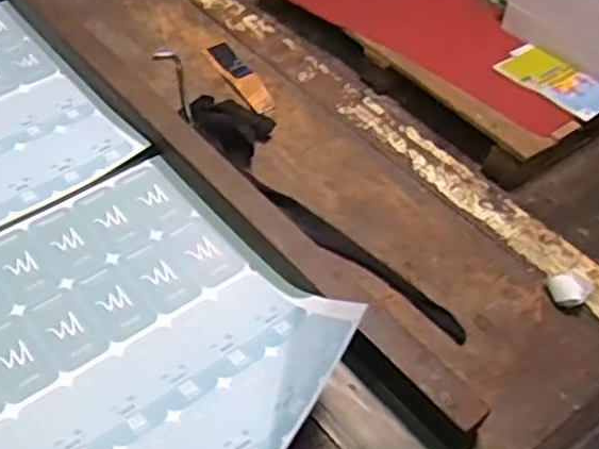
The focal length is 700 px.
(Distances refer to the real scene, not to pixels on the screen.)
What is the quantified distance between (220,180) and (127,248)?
12.4 cm

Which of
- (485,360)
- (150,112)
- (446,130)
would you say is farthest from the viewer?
(446,130)

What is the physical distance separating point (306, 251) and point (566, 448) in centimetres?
28.5

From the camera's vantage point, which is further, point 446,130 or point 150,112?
point 446,130

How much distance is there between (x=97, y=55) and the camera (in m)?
0.87

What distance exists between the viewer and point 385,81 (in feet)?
7.17

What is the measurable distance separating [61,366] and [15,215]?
0.21 metres

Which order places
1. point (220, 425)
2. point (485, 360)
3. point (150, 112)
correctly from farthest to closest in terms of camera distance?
point (150, 112) → point (485, 360) → point (220, 425)

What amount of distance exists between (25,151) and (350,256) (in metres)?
0.40

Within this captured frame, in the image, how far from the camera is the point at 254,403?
1.960ft

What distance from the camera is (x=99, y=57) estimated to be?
0.87m

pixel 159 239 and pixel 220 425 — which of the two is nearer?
pixel 220 425

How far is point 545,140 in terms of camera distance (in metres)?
1.98

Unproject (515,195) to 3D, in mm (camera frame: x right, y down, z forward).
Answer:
(554, -74, 1940)

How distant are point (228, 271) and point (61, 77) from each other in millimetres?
382

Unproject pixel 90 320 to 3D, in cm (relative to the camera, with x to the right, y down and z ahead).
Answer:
(-20.5, 9.5, 66.6)

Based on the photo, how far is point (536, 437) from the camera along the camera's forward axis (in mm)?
649

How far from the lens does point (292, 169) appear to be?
83.7cm

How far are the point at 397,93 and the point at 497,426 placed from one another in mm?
1621

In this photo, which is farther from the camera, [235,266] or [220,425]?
[235,266]

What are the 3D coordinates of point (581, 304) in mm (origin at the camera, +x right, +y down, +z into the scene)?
(277, 81, 746)

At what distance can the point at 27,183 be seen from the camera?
770mm

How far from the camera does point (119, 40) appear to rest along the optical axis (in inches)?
37.80
